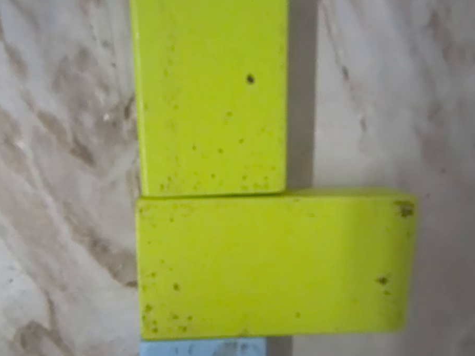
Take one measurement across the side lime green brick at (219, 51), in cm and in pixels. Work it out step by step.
Physical size ≈ 2.9 cm
Edges: (134, 51), (286, 51)
Size in pixels = 286 - 134 = 152 px
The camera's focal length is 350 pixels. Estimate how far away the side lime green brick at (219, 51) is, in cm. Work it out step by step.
Distance = focal length × physical size / size in pixels = 350 × 2.9 / 152 = 6.7 cm
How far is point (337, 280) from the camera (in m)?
0.077
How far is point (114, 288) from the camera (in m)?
0.091
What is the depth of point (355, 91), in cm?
8.3
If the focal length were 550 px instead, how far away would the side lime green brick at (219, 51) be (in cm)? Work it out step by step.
Distance = focal length × physical size / size in pixels = 550 × 2.9 / 152 = 10.5 cm
